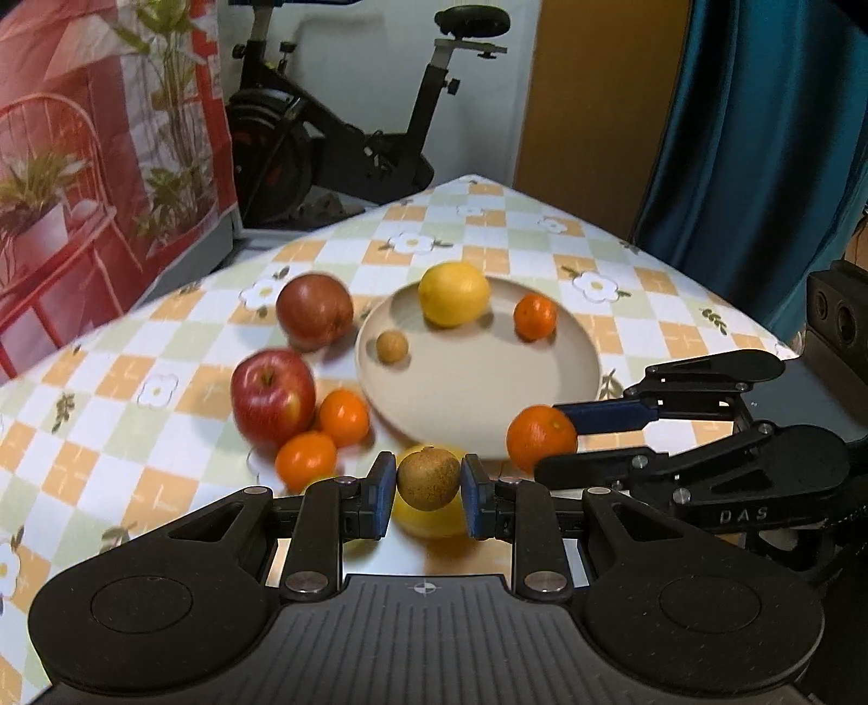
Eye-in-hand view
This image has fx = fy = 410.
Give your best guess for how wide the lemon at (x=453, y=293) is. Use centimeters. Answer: Something like 6.3 cm.
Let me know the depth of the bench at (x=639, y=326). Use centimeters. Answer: Roughly 38.0 cm from the viewpoint.
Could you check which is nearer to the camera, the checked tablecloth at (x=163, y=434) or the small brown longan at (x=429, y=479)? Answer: Looks like the small brown longan.
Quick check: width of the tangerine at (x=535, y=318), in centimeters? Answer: It measures about 3.8 cm.
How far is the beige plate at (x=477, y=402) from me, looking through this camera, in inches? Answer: About 12.1 in.
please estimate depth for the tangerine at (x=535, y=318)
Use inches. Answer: Looks like 13.1 in.
